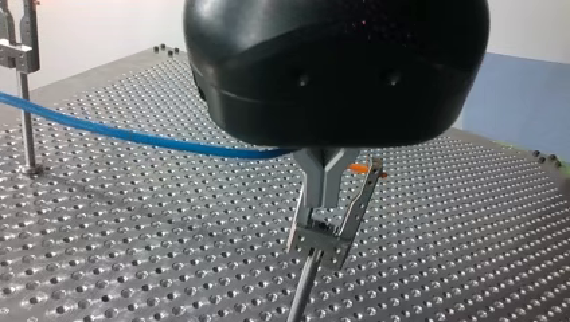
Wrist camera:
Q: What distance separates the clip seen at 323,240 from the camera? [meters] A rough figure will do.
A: 0.21 m.
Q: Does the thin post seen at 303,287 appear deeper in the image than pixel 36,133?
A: No.
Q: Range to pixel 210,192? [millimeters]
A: 435 mm.
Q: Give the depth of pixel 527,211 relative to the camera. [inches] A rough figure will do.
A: 22 in.
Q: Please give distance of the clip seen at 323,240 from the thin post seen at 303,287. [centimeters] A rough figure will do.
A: 4 cm.
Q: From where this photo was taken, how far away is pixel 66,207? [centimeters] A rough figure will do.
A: 36 cm.
